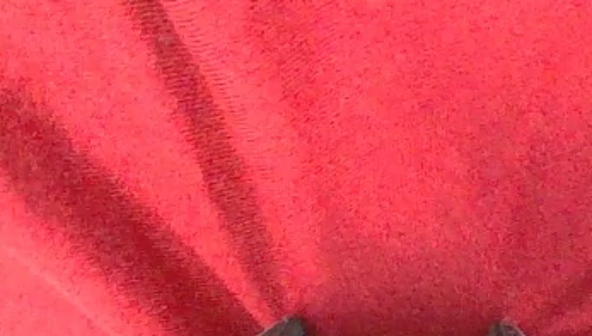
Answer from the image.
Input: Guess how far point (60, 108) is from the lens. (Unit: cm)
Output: 13.0 cm
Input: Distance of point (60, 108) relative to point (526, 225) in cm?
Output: 8.1 cm
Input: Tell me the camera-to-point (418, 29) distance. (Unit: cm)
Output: 11.5 cm
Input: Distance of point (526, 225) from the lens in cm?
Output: 12.6 cm
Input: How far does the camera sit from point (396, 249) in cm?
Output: 12.8 cm
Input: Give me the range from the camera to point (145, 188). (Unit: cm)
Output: 13.3 cm
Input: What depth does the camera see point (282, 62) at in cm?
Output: 11.9 cm
